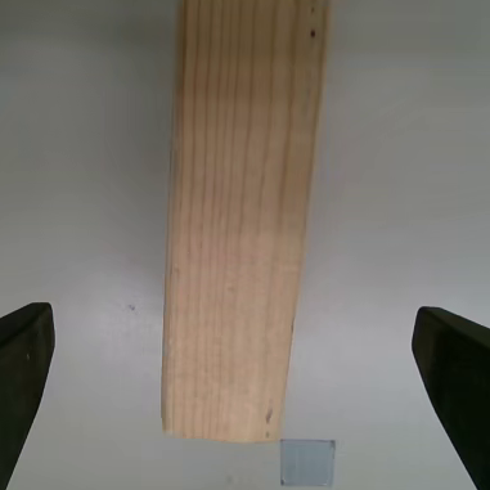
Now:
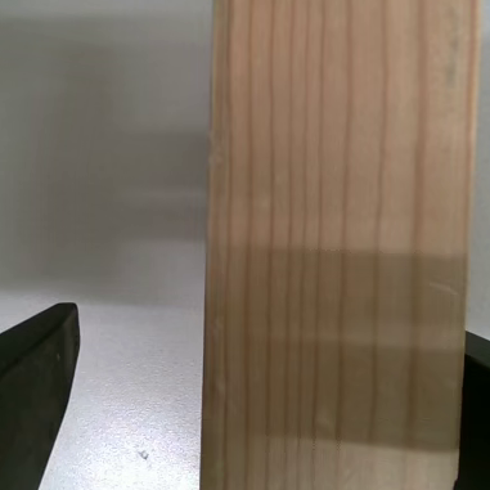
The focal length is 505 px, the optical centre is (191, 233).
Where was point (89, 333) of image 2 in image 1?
[93, 228]
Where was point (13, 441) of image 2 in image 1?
on the gripper
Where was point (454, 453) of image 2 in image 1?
on the gripper
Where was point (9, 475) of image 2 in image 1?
on the gripper
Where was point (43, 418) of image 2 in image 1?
on the gripper
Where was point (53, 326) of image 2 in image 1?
on the gripper
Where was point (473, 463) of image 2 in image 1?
on the gripper
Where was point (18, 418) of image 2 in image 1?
on the gripper
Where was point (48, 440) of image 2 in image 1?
on the gripper
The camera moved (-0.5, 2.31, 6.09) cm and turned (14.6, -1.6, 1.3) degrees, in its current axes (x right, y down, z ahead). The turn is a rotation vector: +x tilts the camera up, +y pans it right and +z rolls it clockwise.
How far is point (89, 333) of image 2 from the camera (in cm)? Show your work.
Same point in image 1: (93, 228)
Lens distortion: small
With the camera's turn undone = (93, 228) rotated by (-14.6, 1.6, -1.3) degrees = (106, 361)
Disparity in y = 361 - 333 = 28 px
Pixels from centre = 361 - 233 = 128 px
Depth = (focal length × move down - pixels from centre × move ahead) / disparity = (505 × 2.31 - 128 × 6.09) / 28 = (1166.55 - 779.52) / 28 = 387.03 / 28 = 13.8 cm
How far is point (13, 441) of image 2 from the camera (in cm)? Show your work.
Same point in image 1: it moves with the camera, so can't triangulate
Estimated depth ≈ 7.7 cm
